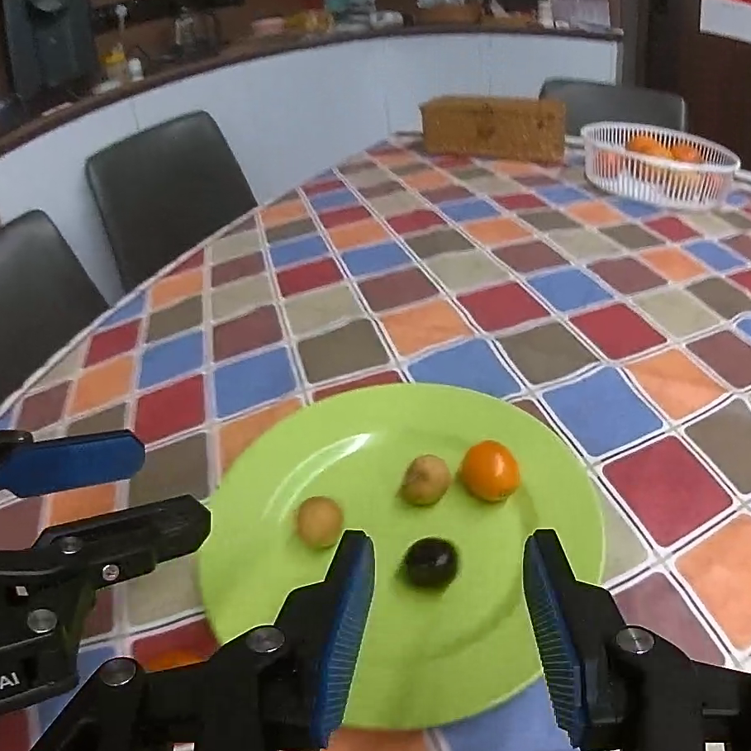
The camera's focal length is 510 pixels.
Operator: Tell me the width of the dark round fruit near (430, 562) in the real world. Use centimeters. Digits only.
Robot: 2.6
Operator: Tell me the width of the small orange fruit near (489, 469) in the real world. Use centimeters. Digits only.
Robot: 3.3
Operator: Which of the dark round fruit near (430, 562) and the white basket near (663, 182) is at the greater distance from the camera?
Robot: white basket
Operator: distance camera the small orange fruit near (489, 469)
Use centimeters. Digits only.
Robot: 27.6
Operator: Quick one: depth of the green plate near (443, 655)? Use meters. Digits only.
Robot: 0.217
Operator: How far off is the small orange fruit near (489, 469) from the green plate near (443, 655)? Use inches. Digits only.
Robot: 4.1
